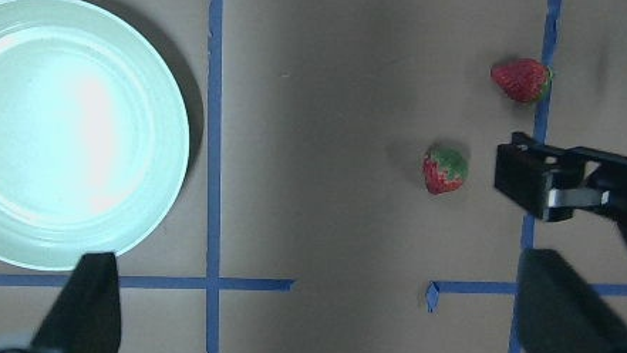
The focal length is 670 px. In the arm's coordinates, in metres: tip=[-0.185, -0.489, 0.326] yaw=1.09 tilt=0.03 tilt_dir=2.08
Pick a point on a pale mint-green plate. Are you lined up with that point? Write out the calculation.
Pale mint-green plate: pixel (47, 118)
Spot straight below the gripper: (286, 82)
Error right in the picture ≈ -0.174 m
Error up in the picture ≈ -0.024 m
Picture right, in the arm's axes = (cos(yaw), sin(yaw)) = (cos(1.09), sin(1.09)) = (0.462, 0.887)
Picture up, in the arm's axes = (-sin(yaw), cos(yaw)) = (-0.887, 0.462)
Move = error right × picture right + error up × picture up = -0.174 × (0.462, 0.887) + (-0.024) × (-0.887, 0.462) = (-0.059, -0.165) m
Target = tip + move = (-0.185, -0.489) + (-0.059, -0.165) = (-0.244, -0.654) m
Distance to move = √((-0.059)² + (-0.165)²) = 0.175 m
Lined up (within 0.02 m)? 0.175 ≥ 0.02, so no
